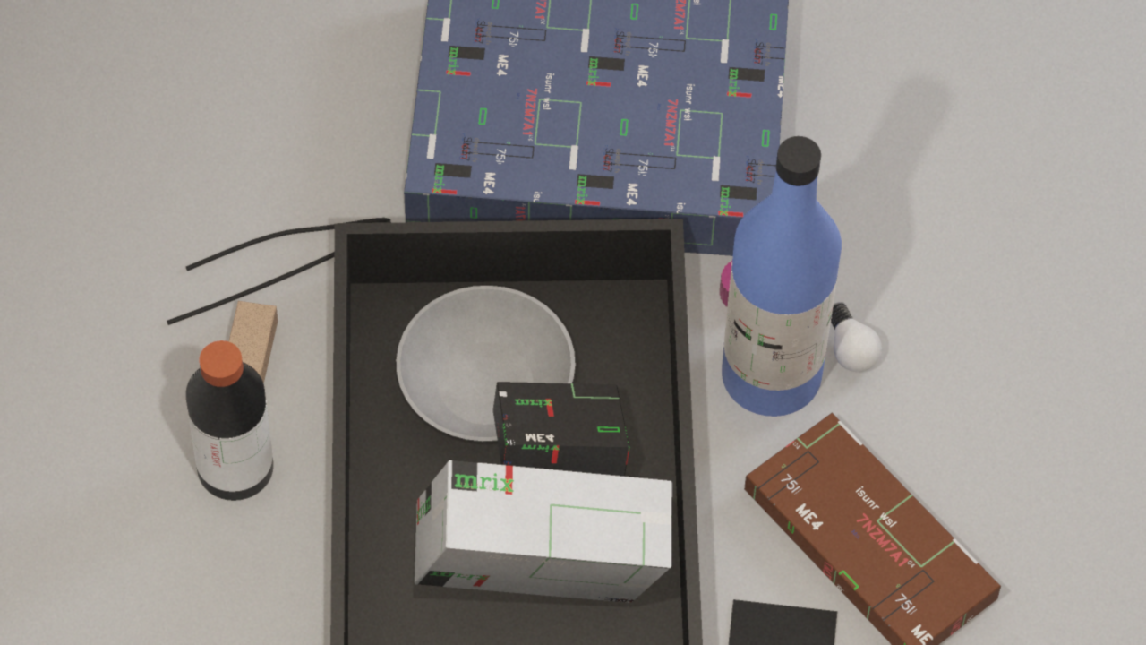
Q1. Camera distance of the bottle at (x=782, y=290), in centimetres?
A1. 257 centimeters.

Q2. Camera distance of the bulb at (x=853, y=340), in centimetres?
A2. 272 centimeters.

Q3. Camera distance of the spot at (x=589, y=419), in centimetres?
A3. 262 centimeters.

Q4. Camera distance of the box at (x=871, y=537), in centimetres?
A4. 265 centimeters.

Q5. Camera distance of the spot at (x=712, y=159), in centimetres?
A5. 277 centimeters.

